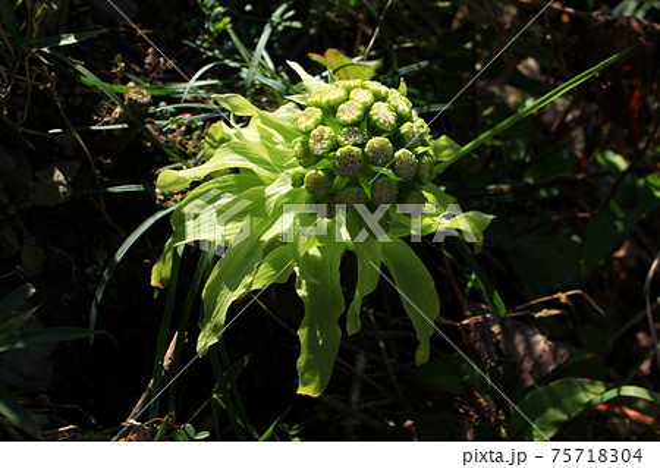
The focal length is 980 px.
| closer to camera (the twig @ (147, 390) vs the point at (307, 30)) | the twig @ (147, 390) |
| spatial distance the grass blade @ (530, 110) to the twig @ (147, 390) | 0.194 meters |
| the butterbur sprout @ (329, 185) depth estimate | 0.363 meters |
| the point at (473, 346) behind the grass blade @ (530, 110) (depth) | 0.063 meters |
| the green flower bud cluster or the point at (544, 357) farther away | the point at (544, 357) |
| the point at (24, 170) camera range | 0.425 meters |
